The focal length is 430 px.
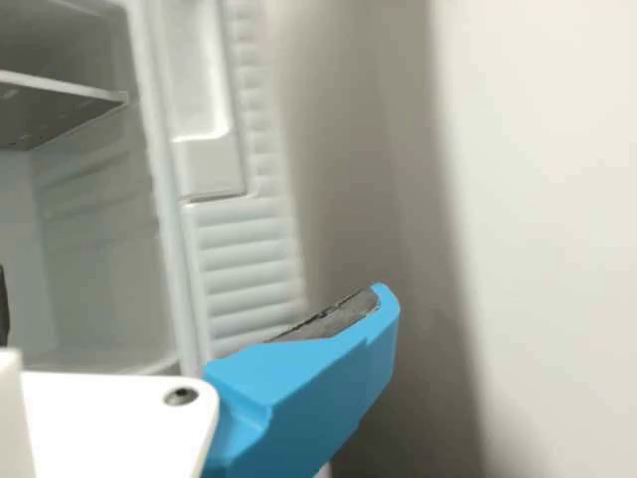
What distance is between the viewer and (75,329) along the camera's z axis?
55.0 cm

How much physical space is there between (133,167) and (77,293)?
197 mm

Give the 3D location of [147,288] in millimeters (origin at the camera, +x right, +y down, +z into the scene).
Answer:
(-185, 53, 463)

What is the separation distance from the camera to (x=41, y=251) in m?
0.57

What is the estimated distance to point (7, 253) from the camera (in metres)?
0.56

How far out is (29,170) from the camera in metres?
0.57

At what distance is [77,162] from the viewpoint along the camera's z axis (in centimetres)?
50.8

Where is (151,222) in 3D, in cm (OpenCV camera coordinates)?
(-17.6, -1.7, 44.9)

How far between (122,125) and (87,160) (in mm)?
80

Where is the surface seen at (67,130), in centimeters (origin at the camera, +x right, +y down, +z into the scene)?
(-29.4, -12.5, 50.6)

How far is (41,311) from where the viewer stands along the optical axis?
1.886 feet

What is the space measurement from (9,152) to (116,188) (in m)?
0.20

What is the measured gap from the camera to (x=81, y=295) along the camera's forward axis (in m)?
0.54

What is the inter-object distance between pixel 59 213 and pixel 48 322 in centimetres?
14.8

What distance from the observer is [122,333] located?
0.50 m

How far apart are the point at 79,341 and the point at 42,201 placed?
0.18 m

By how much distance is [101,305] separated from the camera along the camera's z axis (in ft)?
1.69

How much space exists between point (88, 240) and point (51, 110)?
15.1cm
